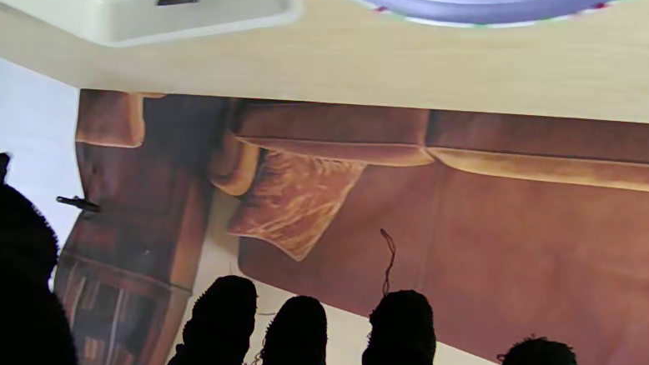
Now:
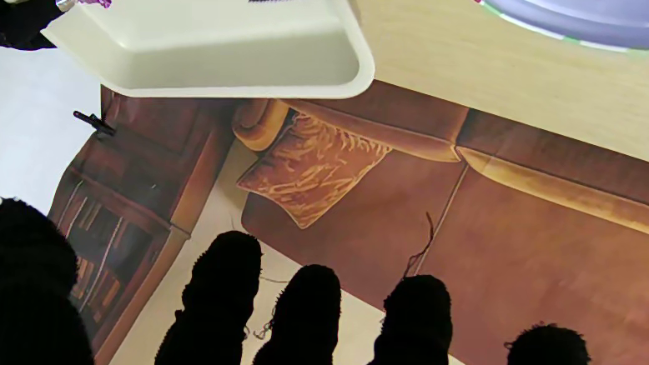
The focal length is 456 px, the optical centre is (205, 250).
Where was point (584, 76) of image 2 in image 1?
[518, 56]
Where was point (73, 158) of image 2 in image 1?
[66, 243]
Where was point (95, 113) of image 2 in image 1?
[78, 194]
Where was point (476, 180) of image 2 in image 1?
[454, 175]
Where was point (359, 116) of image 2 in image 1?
[325, 140]
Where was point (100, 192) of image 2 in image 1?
[97, 269]
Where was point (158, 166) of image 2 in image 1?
[146, 229]
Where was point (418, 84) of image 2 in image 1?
[370, 99]
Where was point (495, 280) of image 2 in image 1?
[499, 268]
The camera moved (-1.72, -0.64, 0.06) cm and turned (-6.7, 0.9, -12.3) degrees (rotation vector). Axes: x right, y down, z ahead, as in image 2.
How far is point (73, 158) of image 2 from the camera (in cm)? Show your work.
Match in image 1: (66, 243)
Lens distortion: small
Without the rotation = (66, 243) rotated by (6.7, -0.9, 12.3) degrees = (67, 159)
Parallax in x = 67 - 73 = -6 px, too small to triangulate
Estimated depth ≈ 100.3 cm
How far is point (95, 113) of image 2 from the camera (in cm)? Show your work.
Match in image 1: (78, 194)
Lens distortion: small
Without the rotation = (78, 194) rotated by (6.7, -0.9, 12.3) degrees = (88, 111)
Parallax in x = 88 - 95 = -7 px, too small to triangulate
Estimated depth ≈ 102.9 cm
